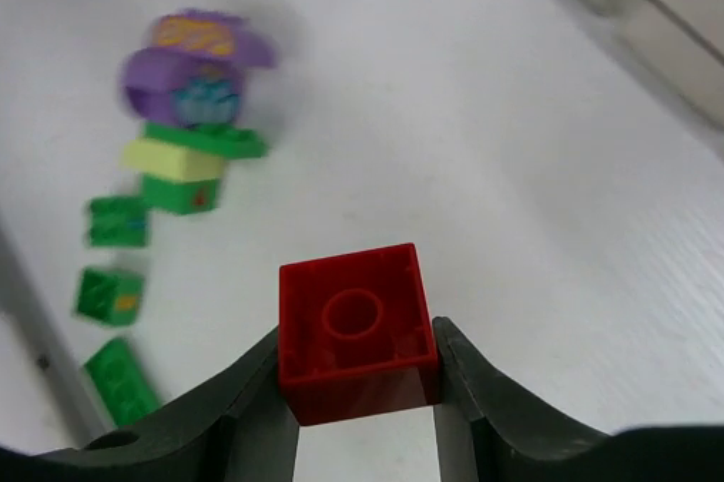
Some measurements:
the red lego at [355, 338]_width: 3.1 cm
